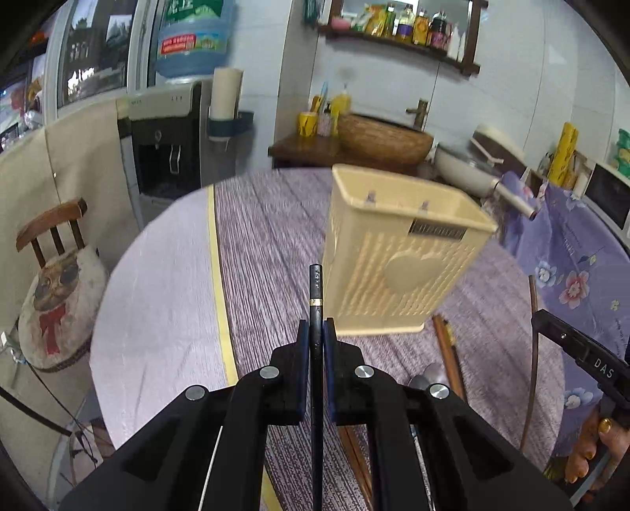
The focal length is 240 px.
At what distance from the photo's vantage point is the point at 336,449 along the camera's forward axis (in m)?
0.16

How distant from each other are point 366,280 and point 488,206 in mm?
813

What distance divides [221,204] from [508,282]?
22.78 inches

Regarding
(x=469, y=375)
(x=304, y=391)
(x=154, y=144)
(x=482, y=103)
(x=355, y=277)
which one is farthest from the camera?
(x=482, y=103)

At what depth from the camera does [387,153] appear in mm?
730

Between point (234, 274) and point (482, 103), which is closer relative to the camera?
point (234, 274)

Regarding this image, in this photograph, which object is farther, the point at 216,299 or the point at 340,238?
the point at 216,299

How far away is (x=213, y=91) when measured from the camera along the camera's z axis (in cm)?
52.4

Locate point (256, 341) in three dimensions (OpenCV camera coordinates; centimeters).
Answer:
(-5.9, 7.7, 22.7)

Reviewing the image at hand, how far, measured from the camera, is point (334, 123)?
944 mm

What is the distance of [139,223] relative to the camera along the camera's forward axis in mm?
801

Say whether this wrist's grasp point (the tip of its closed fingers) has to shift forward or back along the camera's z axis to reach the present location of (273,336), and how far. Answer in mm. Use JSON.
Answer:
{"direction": "forward", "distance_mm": 104}

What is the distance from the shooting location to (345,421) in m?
0.06

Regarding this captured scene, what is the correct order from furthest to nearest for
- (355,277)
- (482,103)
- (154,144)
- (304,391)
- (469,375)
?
(482,103)
(154,144)
(469,375)
(355,277)
(304,391)

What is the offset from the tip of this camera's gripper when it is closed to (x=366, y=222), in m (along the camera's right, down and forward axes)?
(0.033, -0.062, 0.022)

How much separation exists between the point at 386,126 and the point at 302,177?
0.36 metres

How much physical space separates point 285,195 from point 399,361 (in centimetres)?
36.8

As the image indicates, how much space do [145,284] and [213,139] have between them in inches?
22.18

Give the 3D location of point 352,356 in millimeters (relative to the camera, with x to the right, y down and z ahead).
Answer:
(14, 35, 85)

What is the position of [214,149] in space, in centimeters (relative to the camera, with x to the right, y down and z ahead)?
(-34.0, -38.3, 69.5)

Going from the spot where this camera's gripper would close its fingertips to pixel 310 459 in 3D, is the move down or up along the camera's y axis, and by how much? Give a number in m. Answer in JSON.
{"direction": "down", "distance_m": 0.124}

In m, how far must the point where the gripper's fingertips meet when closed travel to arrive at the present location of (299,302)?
0.14

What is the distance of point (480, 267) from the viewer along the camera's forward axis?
38.8cm

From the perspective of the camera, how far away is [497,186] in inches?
24.52

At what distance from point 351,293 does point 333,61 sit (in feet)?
3.88

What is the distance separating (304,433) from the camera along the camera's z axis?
166mm

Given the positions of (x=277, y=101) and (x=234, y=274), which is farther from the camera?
(x=277, y=101)
